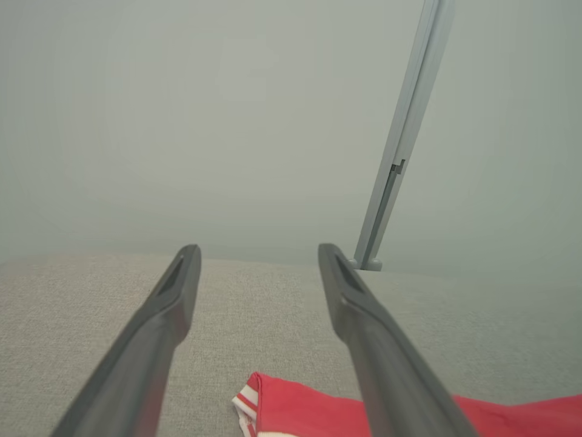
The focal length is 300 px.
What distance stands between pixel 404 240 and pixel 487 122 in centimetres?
33.7

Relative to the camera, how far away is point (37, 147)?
586mm

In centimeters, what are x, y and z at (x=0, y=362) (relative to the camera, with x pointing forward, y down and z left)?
(21.1, 11.9, 24.0)

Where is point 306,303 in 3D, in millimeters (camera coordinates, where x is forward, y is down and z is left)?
(355, 103, -19)

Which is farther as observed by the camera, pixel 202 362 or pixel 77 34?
pixel 77 34

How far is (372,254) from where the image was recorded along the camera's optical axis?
2.692ft

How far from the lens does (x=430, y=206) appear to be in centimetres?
78.8

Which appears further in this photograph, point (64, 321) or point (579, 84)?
point (579, 84)

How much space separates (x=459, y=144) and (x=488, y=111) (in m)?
0.091

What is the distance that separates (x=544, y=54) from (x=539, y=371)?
0.714 meters

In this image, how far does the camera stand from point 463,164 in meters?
0.755

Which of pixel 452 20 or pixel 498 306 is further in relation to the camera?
pixel 452 20

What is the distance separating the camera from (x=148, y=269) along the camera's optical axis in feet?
1.254

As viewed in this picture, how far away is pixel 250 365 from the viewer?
252 mm

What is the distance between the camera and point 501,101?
0.711 meters

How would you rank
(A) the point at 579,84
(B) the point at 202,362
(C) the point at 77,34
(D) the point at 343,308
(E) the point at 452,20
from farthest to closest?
(A) the point at 579,84
(E) the point at 452,20
(C) the point at 77,34
(B) the point at 202,362
(D) the point at 343,308

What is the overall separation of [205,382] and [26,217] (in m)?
0.698

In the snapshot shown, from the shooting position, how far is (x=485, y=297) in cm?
45.2

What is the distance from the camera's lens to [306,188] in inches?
28.14

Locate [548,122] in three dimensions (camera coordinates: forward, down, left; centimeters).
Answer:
(74.3, -23.2, -62.0)

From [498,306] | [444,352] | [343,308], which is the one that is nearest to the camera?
[343,308]

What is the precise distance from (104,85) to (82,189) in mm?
235

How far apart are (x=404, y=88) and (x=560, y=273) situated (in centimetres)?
77.9
